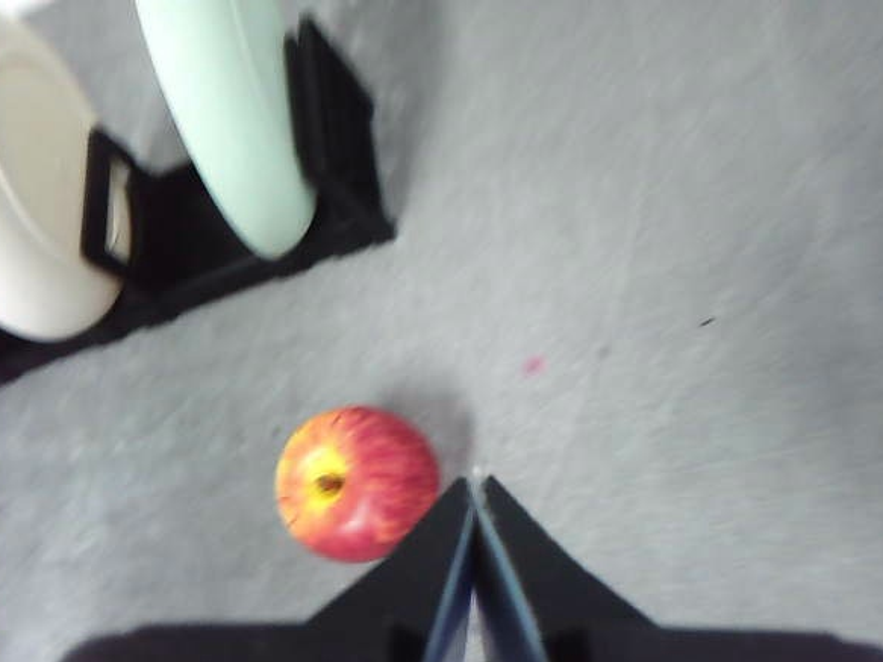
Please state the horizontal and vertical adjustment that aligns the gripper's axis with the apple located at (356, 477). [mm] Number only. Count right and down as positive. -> [-53, 84]
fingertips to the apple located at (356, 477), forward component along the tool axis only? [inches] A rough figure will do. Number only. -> 6
